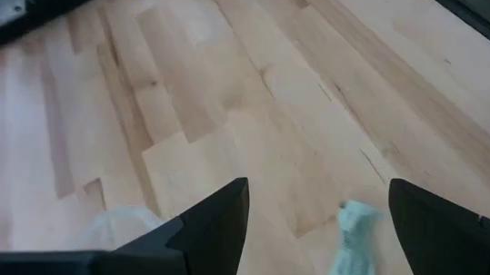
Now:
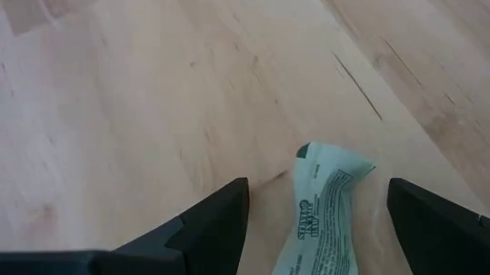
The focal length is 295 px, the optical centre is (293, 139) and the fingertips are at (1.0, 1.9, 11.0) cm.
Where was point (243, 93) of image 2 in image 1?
[310, 173]
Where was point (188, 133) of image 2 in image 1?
[283, 195]
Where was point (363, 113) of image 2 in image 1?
[376, 183]
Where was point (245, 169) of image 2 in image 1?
[313, 214]
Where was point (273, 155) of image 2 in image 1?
[327, 206]
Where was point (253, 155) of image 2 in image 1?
[317, 206]
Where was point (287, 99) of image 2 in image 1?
[334, 175]
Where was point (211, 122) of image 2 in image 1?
[294, 189]
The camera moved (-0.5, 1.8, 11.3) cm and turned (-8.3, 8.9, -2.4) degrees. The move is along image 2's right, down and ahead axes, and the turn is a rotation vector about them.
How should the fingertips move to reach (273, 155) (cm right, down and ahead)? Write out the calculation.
Same point in image 1: (327, 206)
Lens distortion: small
Without the rotation = (327, 206) rotated by (8.3, -8.9, 2.4) degrees = (279, 162)
Shift in y = 162 − 155 = 7 px, too small to triangulate
Depth by eye ≈ 12.6 cm
Right of the camera = (x − centre x) × depth ÷ focal length = (273 − 293) × 12.6 ÷ 295 = -0.9 cm
Down from the camera = (y − centre y) × depth ÷ focal length = (155 − 139) × 12.6 ÷ 295 = 0.7 cm
From the fingertips = (right, down, depth) − fingertips = (-0.9, 0.7, 12.6) − (1.0, 1.9, 11.0) = (-1.9, -1.2, 1.6) cm
Between the fingers? no
